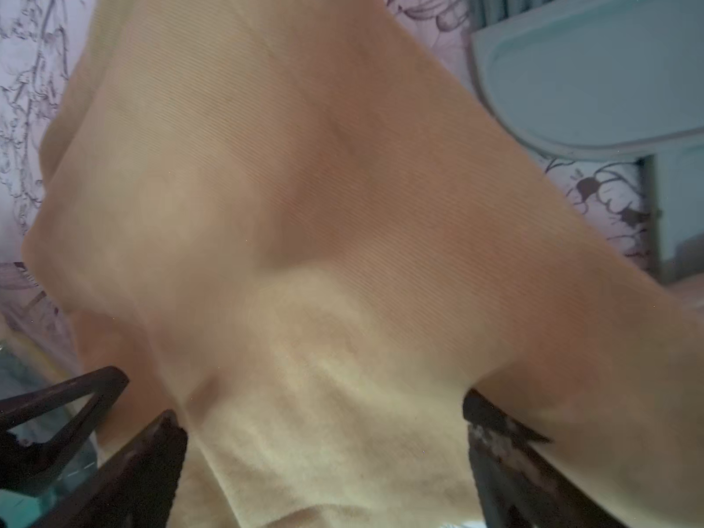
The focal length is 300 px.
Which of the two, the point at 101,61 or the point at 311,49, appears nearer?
the point at 311,49

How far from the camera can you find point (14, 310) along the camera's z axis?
28.3 centimetres

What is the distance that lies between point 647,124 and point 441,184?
69 mm

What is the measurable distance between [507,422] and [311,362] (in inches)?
2.98

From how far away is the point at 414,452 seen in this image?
0.406ft

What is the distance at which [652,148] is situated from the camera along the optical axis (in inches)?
4.28

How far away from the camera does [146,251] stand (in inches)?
6.04

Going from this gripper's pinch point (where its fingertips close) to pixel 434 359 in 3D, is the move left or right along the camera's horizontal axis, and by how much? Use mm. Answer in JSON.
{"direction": "right", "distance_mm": 39}

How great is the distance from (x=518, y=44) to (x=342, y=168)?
76 millimetres

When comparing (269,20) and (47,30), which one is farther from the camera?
(47,30)

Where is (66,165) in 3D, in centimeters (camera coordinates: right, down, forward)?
(-16.9, -5.4, 15.8)

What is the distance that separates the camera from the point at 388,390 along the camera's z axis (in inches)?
4.84

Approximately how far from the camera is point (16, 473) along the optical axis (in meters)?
0.139

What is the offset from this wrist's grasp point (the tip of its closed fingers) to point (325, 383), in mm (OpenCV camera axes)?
(-3, 0, 36)

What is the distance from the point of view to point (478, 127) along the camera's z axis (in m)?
0.104

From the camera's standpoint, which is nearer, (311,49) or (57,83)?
(311,49)

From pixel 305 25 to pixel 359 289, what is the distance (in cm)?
9.6

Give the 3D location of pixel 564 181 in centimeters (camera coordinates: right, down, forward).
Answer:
(8.1, -3.0, 12.2)

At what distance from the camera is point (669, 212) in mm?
109

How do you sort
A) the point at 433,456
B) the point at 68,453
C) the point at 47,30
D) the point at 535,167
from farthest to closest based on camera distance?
the point at 47,30 → the point at 68,453 → the point at 433,456 → the point at 535,167

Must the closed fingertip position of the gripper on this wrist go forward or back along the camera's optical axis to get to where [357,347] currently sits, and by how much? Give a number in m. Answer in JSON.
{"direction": "forward", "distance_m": 0.028}

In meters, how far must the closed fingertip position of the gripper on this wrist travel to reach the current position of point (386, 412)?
0.038

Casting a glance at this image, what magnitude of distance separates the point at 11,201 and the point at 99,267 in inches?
7.86

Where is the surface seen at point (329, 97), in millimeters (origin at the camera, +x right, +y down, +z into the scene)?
(-9, -60, 113)

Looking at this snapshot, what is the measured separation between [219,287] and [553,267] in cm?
13.8

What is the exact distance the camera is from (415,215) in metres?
0.110

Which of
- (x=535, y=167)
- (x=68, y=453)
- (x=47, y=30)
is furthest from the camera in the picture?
(x=47, y=30)
